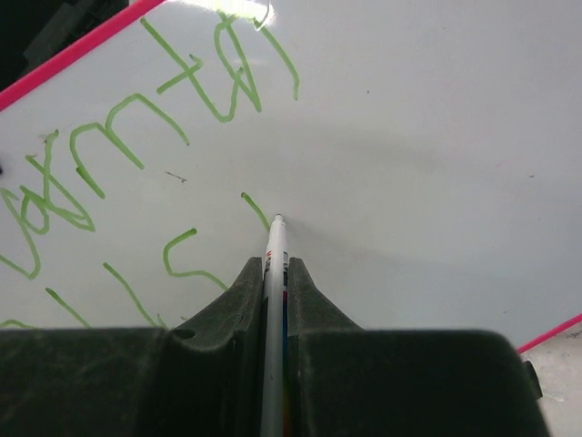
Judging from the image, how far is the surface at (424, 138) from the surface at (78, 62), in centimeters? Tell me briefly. The real-world distance between the surface at (424, 138) and the surface at (78, 62) is approximately 16.4 centimeters.
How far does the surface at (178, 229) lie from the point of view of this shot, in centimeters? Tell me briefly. Seen from the camera, the surface at (178, 229) lies at a depth of 18.2 centimeters.
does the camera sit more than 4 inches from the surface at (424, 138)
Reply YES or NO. YES
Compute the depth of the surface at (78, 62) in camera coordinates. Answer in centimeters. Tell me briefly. The camera is separated from the surface at (78, 62) by 15.2 centimeters.
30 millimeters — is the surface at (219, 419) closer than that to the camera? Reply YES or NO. NO
